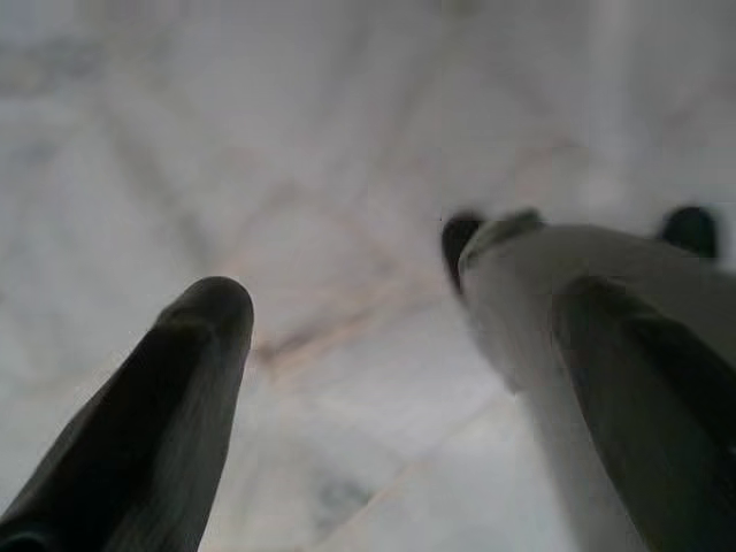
Operator: From this vantage point, how far off is the point at (349, 163) (inches)?
Robot: 22.7
Operator: Please compute the straight-line distance between the point at (170, 336) and the point at (491, 420). Give it in inches.
Robot: 22.8
Operator: Compare the depth of the point at (304, 437) and the point at (170, 336). Which is farther?
Robot: point at (304, 437)
Operator: Next, the distance between the point at (481, 190) and the point at (464, 445). Give it in inches.
Robot: 12.7
Operator: Is the point at (245, 464) further away from the camera than the point at (481, 190)? Return a boolean.
Robot: true
Operator: Tell me the distance from the viewpoint to the point at (464, 445). Give it in inches.
Robot: 23.8
